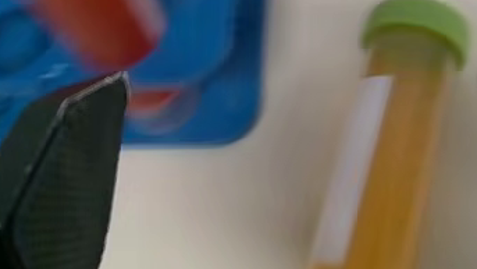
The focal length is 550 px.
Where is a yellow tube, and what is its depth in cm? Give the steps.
Location: (381, 145)
Opposite edges: (340, 152), (429, 174)
Size in the image = sqrt((429 - 340)^2 + (174 - 152)^2) = 92 px
Real size ≈ 2.5 cm
Depth = focal length * real size / size in the image = 550 * 2.5 / 92 = 14.9 cm
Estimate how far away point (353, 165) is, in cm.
15.4
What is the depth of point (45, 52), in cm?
17.8
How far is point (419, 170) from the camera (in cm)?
15.2
